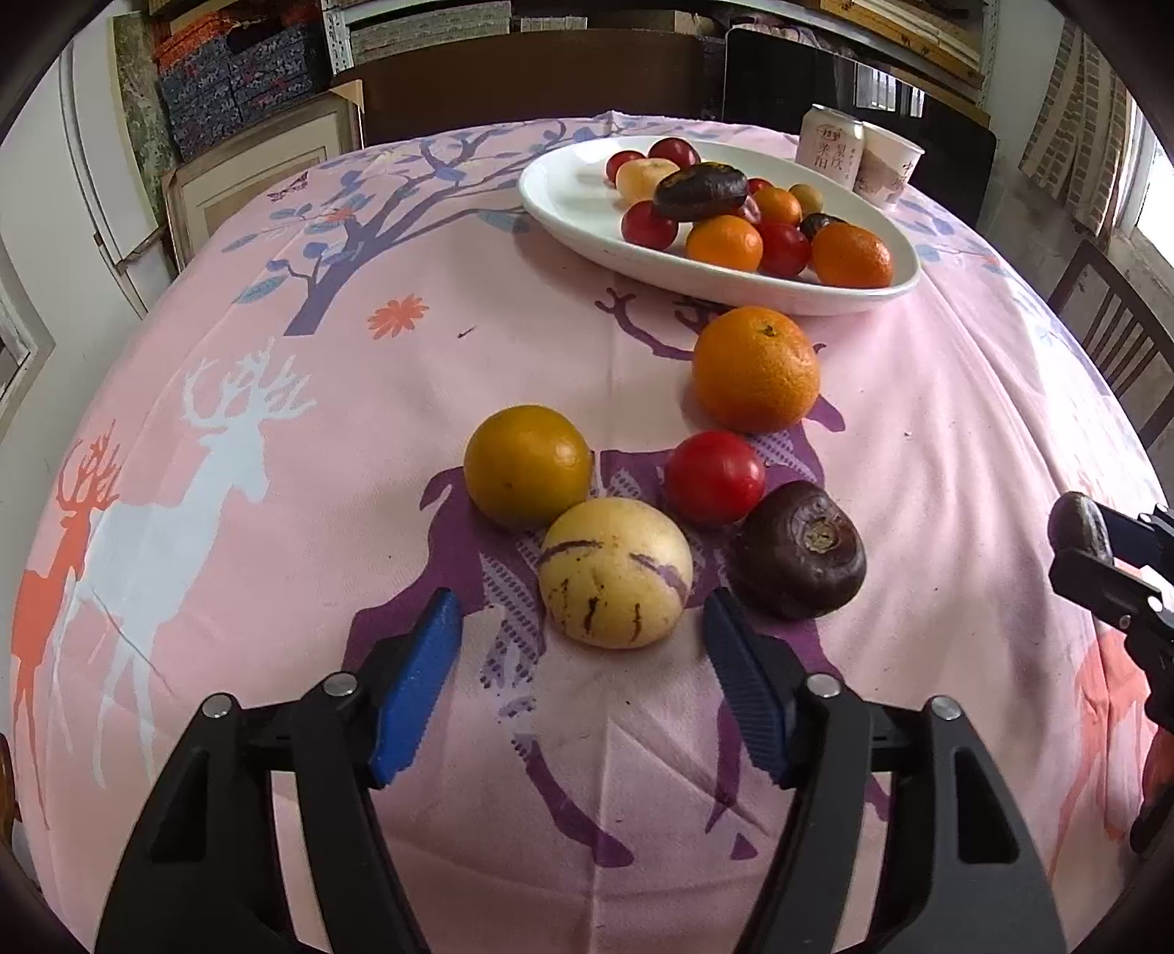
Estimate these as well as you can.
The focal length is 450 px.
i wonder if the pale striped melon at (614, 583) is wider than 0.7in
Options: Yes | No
Yes
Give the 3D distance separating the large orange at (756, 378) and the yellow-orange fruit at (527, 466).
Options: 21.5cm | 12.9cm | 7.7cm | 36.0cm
7.7cm
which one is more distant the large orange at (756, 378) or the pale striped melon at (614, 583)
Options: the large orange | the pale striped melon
the large orange
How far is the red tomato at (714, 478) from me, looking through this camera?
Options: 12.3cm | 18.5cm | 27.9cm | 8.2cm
12.3cm
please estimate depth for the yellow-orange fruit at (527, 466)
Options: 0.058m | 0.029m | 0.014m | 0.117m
0.117m
